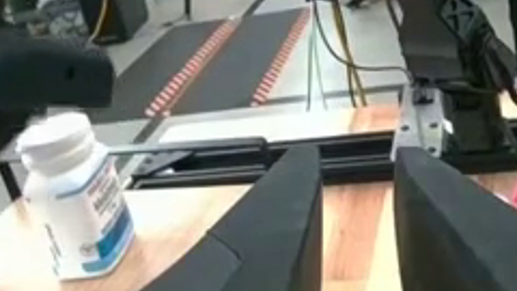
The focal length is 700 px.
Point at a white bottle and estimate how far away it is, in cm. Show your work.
Position in the image: (76, 199)
Endpoints: (33, 214), (116, 179)
Size in the image = √((116 − 33)² + (214 − 179)²) = 90 px
Actual size ≈ 4.8 cm
Distance from the camera = focal length × actual size ÷ size in the image = 700 × 4.8 ÷ 90 = 37.3 cm
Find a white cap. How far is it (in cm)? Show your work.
Position in the image: (57, 143)
Endpoints: (22, 159), (91, 129)
Size in the image = √((91 − 22)² + (159 − 129)²) = 75 px
Actual size ≈ 4.0 cm
Distance from the camera = focal length × actual size ÷ size in the image = 700 × 4.0 ÷ 75 = 37.3 cm
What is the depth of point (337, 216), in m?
0.659
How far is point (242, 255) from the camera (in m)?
0.070
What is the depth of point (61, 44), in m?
0.283
